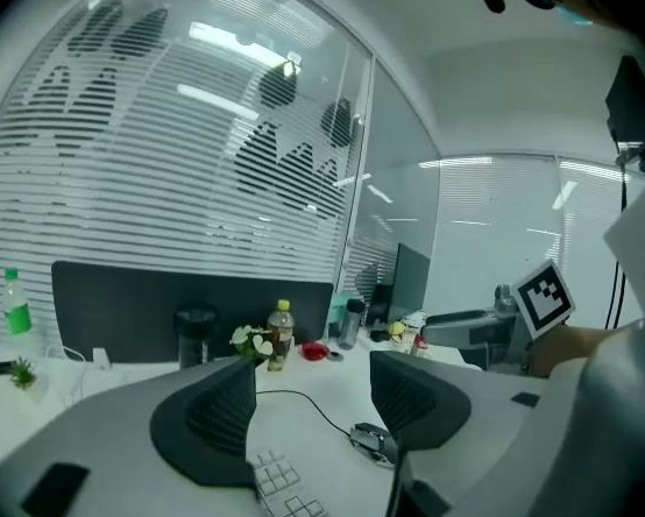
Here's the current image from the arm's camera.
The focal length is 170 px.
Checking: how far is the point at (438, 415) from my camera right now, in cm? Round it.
4 centimetres.
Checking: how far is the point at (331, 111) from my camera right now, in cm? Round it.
62 centimetres.
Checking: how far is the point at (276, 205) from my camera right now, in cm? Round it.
53 centimetres.
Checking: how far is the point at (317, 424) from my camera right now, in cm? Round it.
27 centimetres.
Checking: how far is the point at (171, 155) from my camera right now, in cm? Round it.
32 centimetres.
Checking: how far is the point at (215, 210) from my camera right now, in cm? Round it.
42 centimetres.
